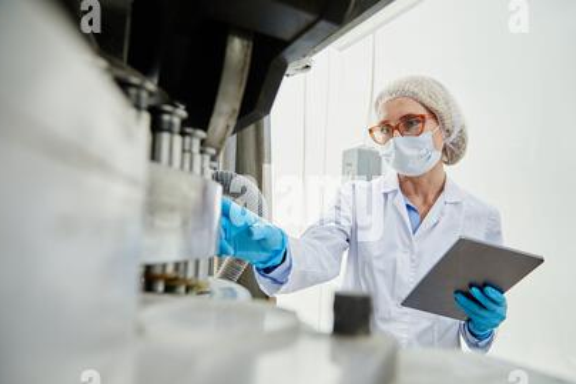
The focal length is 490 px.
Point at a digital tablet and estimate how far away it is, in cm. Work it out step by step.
Location: (466, 273)
Edges: (402, 301), (539, 256)
Apparent size = √((539 − 402)² + (301 − 256)²) = 144 px
Physical size ≈ 23.5 cm
Distance = focal length × physical size / apparent size = 490 × 23.5 / 144 = 80.0 cm
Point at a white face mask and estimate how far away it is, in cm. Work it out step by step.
Location: (411, 153)
Edges: (381, 156), (441, 153)
Apparent size = √((441 − 381)² + (156 − 153)²) = 60 px
Physical size ≈ 13.3 cm
Distance = focal length × physical size / apparent size = 490 × 13.3 / 60 = 108.6 cm
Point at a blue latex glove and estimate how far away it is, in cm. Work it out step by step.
Location: (250, 237)
Edges: (221, 216), (281, 260)
Apparent size = √((281 − 221)² + (260 − 216)²) = 74 px
Physical size ≈ 14.0 cm
Distance = focal length × physical size / apparent size = 490 × 14.0 / 74 = 92.7 cm
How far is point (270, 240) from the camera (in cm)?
93.4
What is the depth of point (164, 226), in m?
0.438
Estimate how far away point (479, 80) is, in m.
1.273
